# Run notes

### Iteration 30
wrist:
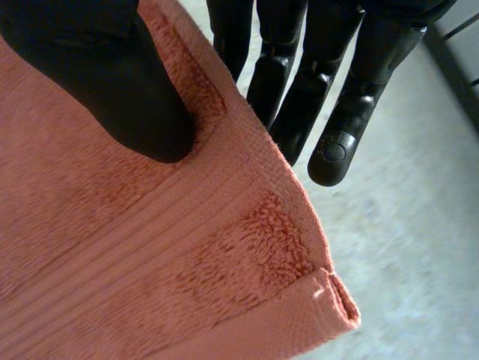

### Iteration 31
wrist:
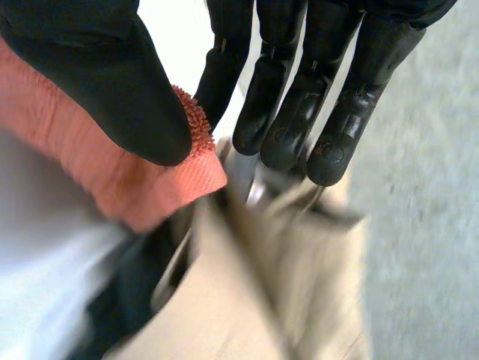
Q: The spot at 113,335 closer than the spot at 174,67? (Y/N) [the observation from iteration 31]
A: Y
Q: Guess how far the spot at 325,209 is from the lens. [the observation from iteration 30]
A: 70.8 cm.
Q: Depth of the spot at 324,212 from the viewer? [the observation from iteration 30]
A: The depth is 70.3 cm.
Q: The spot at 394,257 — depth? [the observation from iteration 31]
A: 60.2 cm, roughly.
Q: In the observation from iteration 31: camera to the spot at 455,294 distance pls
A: Its depth is about 58.6 cm.
